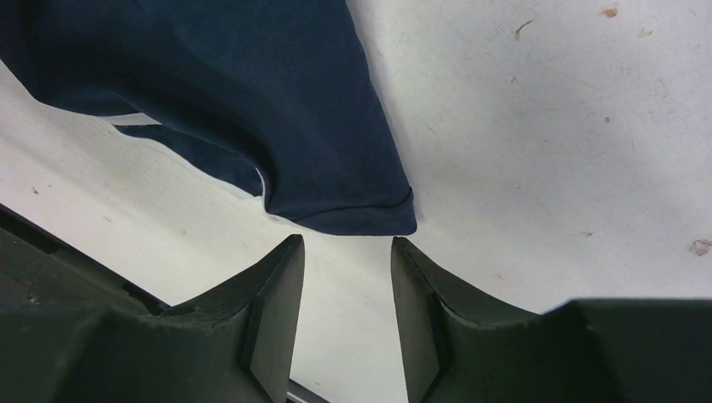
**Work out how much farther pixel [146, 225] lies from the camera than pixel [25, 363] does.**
I'd say 21.5 cm.

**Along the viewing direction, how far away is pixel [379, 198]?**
The depth is 18.8 cm.

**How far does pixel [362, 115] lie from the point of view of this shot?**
About 16.5 cm.

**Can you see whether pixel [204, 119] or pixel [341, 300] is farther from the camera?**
Pixel [341, 300] is further.

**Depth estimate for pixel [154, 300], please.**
Estimated at 30.7 cm.

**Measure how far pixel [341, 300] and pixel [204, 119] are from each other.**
~15.1 cm

